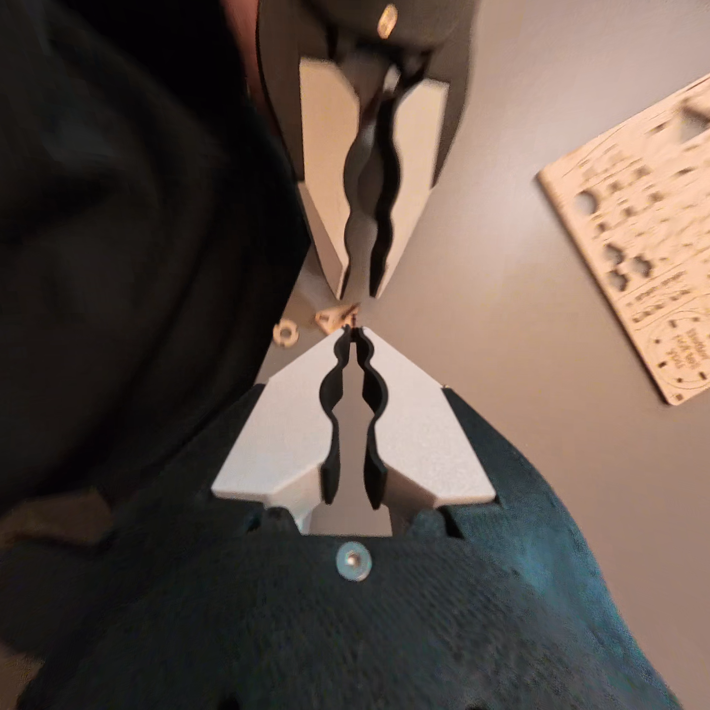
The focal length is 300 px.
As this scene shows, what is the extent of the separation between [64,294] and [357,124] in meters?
0.16

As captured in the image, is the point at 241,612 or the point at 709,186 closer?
the point at 241,612

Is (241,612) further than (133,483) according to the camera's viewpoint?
No

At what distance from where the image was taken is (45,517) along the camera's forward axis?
271 millimetres

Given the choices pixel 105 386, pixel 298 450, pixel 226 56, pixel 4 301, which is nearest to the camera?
pixel 298 450

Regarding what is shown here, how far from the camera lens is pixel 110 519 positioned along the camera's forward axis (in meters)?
0.28

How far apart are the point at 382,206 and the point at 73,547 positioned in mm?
375

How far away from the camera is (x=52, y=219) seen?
0.14 meters

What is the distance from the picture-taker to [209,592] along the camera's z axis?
1.81 inches

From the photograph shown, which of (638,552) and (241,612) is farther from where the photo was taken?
(638,552)

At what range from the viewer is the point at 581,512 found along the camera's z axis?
0.679 ft

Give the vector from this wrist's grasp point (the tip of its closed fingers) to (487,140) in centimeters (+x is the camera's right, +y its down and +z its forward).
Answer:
(9.1, -13.4, 5.3)

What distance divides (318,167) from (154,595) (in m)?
0.15

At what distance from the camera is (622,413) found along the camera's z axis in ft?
0.68

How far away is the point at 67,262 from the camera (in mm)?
146

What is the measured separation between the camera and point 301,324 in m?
0.20

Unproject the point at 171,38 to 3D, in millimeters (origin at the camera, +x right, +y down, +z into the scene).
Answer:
(-112, -193, 182)

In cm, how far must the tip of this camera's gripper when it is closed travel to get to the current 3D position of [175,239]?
11.7

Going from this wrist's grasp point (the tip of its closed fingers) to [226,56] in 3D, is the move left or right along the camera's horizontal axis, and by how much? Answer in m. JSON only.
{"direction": "left", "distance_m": 0.083}

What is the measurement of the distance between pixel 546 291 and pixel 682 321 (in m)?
0.10

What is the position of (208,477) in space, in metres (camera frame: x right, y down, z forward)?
(-0.033, 0.028, 0.067)

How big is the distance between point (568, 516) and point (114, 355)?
20.2 centimetres

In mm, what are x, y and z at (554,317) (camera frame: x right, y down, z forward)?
(138, -26, 206)

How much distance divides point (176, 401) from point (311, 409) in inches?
6.09

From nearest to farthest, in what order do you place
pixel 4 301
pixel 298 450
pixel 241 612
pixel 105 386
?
pixel 241 612
pixel 298 450
pixel 4 301
pixel 105 386

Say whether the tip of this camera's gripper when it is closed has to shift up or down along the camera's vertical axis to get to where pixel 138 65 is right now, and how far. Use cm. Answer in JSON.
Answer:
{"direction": "up", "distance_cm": 16.0}

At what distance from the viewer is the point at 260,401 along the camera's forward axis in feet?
0.29
